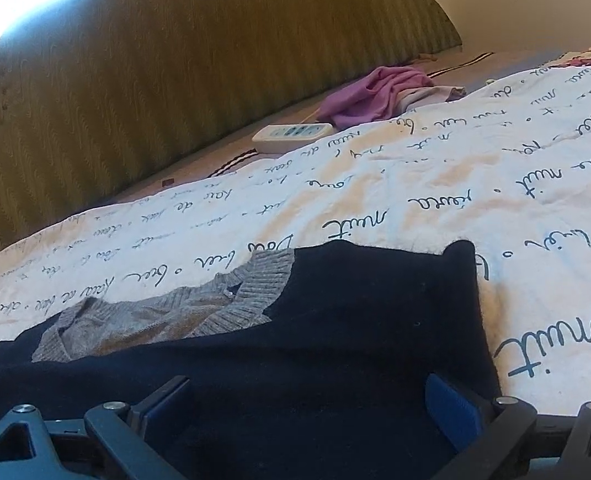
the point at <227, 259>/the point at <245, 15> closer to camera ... point at <227, 259>
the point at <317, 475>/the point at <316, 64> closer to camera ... point at <317, 475>
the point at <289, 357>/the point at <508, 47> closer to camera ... point at <289, 357>
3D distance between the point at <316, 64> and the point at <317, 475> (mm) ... 1272
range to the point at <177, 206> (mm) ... 426
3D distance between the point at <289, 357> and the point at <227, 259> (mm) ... 145
